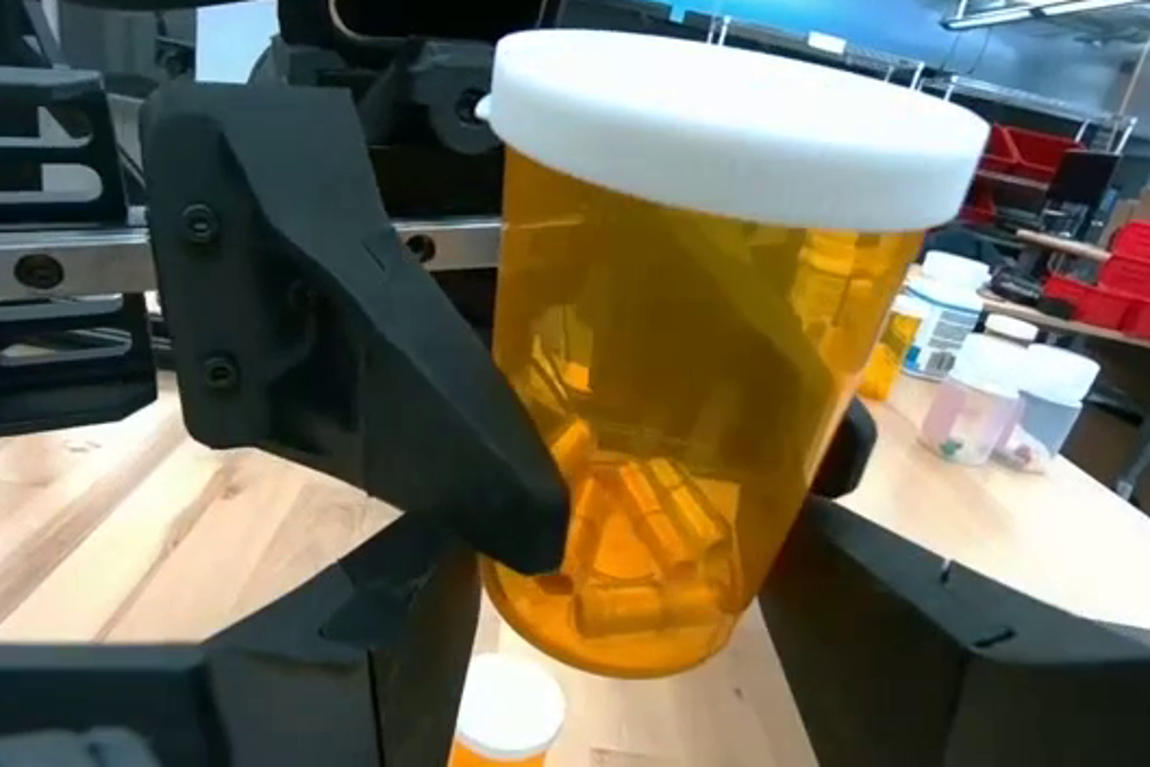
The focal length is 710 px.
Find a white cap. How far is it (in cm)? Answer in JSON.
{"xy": [718, 129], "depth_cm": 5.5}
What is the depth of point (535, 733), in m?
0.252
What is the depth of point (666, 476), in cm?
7.4
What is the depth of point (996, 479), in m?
0.347
